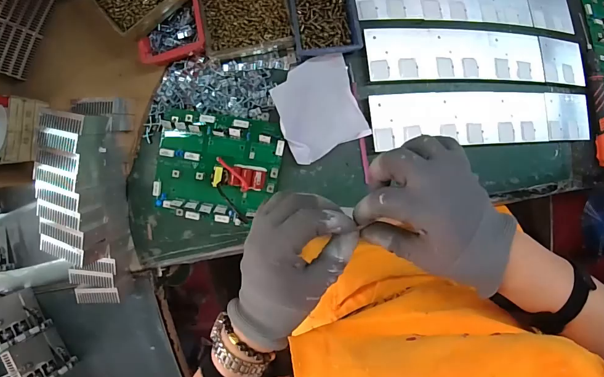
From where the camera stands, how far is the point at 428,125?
1.814ft

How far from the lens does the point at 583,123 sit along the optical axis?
546 millimetres

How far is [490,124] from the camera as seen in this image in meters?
0.55

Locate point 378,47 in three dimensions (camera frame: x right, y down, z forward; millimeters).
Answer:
(113, -216, 539)

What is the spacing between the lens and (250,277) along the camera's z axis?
0.30 metres

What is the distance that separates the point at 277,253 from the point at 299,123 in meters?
0.30

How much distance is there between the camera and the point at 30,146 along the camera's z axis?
0.51 meters

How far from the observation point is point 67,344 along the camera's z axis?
60.1 centimetres

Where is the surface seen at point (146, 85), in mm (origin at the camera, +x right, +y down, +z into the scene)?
(-243, -167, 547)

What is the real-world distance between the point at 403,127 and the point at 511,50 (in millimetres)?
247

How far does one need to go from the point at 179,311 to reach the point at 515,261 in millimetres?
906

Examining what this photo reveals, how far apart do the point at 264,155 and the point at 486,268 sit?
1.240 ft

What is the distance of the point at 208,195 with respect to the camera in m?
0.56

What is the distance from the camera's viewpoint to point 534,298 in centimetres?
26.3

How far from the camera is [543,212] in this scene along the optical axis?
1211 mm

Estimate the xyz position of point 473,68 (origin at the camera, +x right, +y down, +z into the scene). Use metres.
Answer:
(0.272, -0.200, 0.544)
